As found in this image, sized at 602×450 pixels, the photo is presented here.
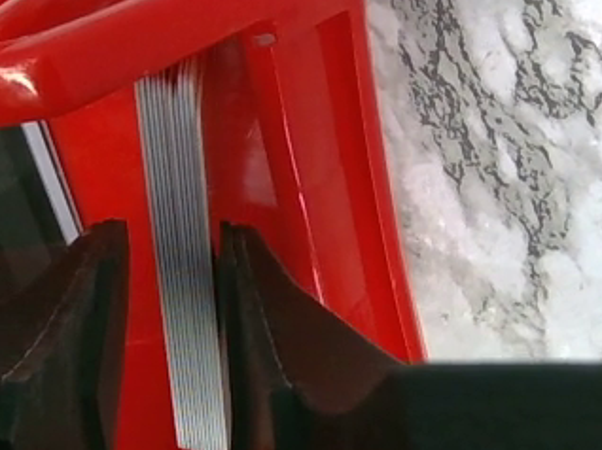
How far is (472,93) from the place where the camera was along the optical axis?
0.569 ft

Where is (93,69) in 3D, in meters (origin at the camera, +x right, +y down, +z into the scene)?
(-0.025, -0.018, 0.085)

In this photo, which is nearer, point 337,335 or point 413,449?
point 413,449

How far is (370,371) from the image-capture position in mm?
80

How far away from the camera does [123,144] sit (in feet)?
0.584

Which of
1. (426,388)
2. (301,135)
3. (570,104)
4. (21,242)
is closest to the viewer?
(426,388)

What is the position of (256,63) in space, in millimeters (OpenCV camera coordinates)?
(-7, -25, 113)

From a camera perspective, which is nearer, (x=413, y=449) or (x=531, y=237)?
(x=413, y=449)

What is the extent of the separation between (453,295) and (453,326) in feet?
0.034

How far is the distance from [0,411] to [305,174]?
0.238ft

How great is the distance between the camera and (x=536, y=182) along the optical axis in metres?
0.186

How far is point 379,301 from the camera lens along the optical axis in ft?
0.507

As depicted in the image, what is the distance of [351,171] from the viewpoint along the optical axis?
0.138m

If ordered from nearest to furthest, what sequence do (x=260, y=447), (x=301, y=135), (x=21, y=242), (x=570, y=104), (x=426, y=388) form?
(x=426, y=388)
(x=260, y=447)
(x=301, y=135)
(x=570, y=104)
(x=21, y=242)

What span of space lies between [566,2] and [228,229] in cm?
8.9

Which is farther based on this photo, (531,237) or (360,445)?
(531,237)

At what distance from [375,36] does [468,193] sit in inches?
1.84

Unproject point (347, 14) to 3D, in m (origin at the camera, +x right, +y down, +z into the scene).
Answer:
(0.008, -0.036, 0.125)

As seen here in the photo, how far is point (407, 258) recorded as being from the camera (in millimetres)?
199

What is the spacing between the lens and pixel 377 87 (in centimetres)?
17.3

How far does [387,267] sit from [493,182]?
0.161ft

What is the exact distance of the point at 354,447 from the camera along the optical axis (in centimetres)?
4.6
